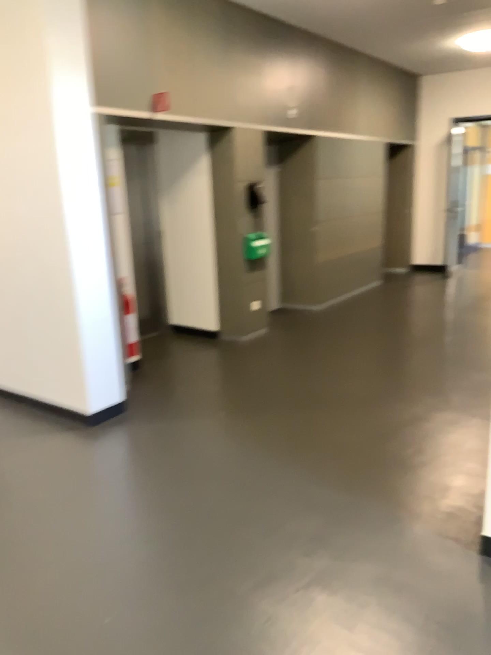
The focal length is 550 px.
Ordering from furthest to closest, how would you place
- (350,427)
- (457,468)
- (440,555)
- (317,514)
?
(350,427) → (457,468) → (317,514) → (440,555)

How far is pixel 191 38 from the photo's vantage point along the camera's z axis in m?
4.58

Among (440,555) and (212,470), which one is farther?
(212,470)

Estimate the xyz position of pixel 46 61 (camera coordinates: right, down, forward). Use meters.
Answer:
(-1.17, -1.52, 3.25)

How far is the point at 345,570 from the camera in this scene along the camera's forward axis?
2.25m

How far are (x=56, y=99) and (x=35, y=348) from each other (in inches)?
66.9

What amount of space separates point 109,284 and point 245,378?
1.37 metres

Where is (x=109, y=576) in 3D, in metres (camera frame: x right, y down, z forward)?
(-0.55, 1.05, 2.28)

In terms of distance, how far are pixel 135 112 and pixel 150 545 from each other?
303 cm

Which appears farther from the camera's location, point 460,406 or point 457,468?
point 460,406

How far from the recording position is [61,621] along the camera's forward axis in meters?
2.05

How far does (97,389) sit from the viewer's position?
3.80 m

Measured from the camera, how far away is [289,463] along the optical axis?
3.16 m

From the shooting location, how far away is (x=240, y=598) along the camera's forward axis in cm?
212

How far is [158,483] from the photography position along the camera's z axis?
2992mm

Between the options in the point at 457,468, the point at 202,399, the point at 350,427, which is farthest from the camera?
the point at 202,399

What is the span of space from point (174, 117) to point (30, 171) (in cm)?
138

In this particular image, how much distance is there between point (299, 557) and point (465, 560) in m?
0.68

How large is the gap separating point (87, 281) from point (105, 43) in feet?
5.62

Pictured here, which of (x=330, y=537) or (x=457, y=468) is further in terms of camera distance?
(x=457, y=468)

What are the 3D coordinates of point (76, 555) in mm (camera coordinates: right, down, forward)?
(-734, 1028, 2418)

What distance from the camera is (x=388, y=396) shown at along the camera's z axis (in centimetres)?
408

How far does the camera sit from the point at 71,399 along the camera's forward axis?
3.82 m
